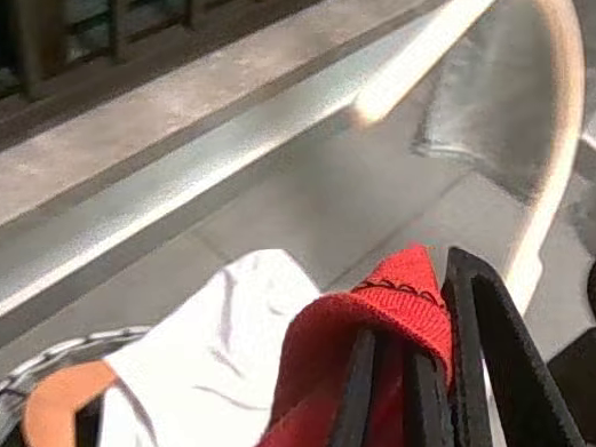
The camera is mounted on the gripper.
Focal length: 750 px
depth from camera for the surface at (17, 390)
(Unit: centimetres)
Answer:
72.2 cm.
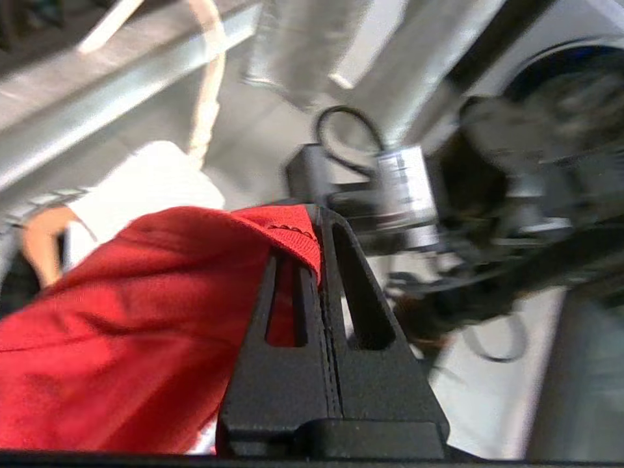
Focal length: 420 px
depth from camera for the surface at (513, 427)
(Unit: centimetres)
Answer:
136.6 cm.
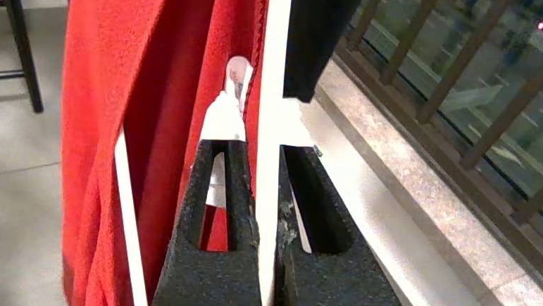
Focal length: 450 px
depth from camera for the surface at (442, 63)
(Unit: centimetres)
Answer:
97.4 cm.
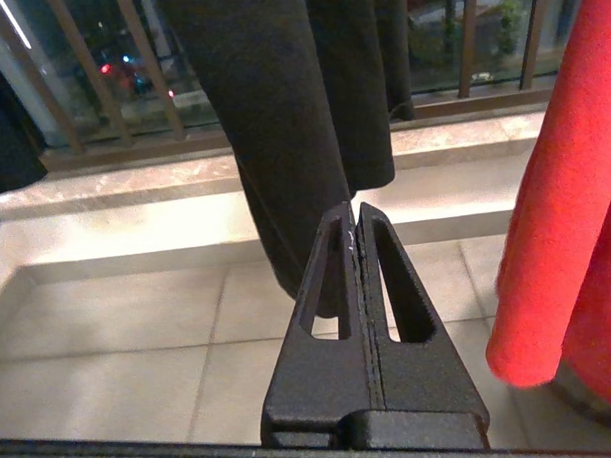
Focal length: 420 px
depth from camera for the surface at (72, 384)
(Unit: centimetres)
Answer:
93.8 cm.
